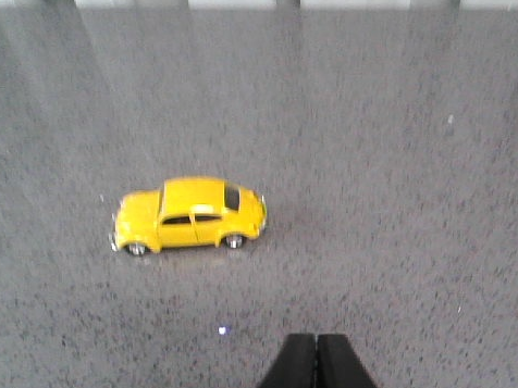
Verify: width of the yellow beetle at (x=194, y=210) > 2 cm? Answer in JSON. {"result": true}
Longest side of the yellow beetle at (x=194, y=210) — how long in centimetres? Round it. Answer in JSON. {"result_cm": 11}
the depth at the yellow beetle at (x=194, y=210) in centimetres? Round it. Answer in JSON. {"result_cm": 37}
